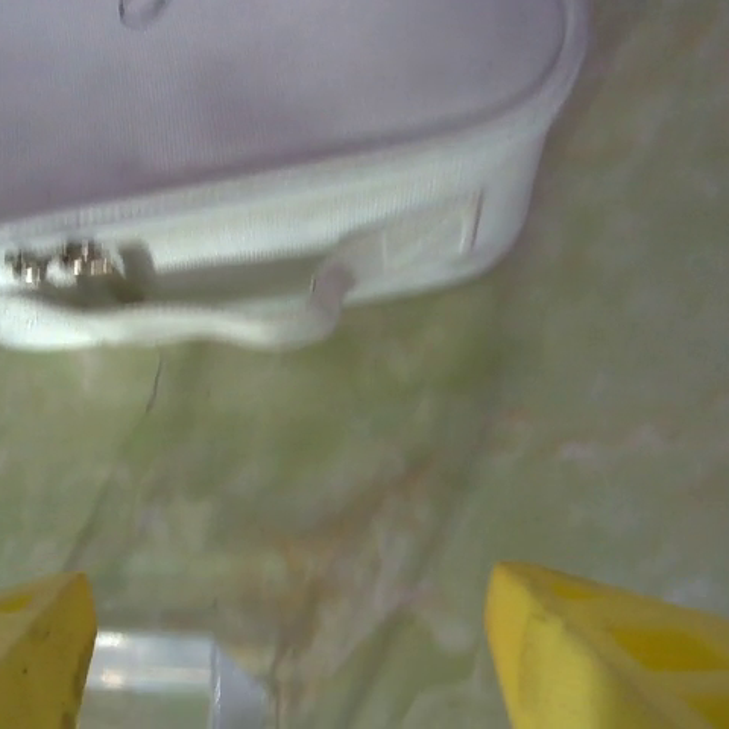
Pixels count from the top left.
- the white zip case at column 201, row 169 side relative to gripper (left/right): Left.
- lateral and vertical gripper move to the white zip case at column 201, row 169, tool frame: Left: 2.4 cm and up: 5.2 cm.
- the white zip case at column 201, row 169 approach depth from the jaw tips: 10.9 cm.
